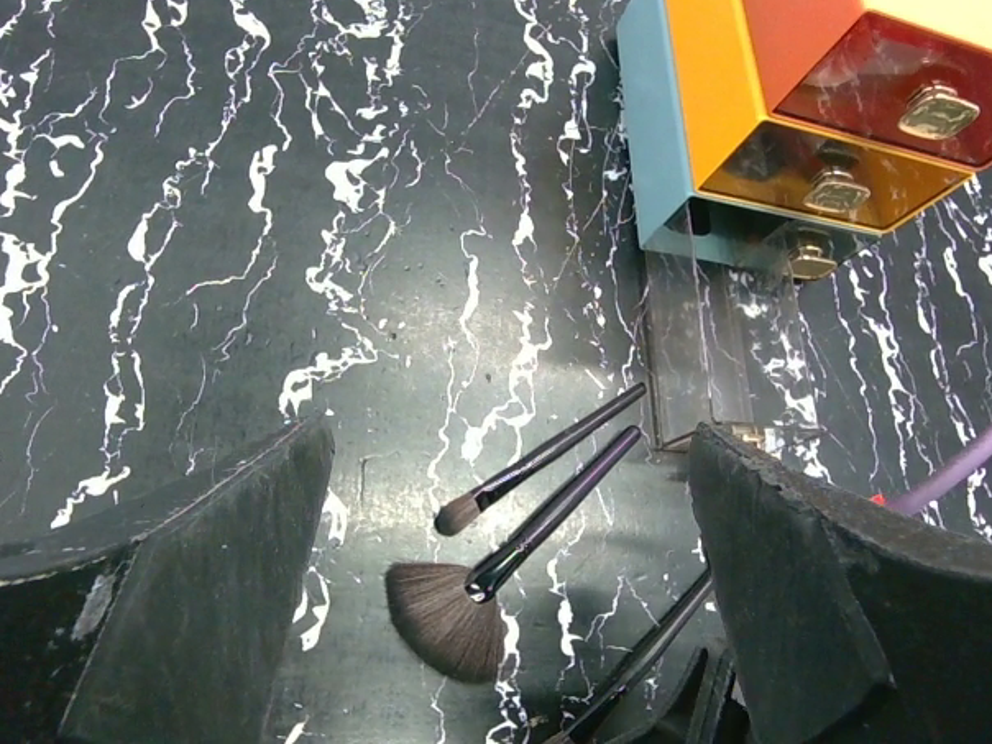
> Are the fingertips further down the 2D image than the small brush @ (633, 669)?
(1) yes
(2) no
(2)
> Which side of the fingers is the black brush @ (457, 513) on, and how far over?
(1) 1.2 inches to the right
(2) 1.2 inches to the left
(2)
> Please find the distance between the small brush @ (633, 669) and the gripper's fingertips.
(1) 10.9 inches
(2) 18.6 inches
(1)
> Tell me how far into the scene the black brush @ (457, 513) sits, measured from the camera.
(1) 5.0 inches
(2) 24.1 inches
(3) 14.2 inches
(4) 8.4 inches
(3)
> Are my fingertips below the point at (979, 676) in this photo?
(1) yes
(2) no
(2)
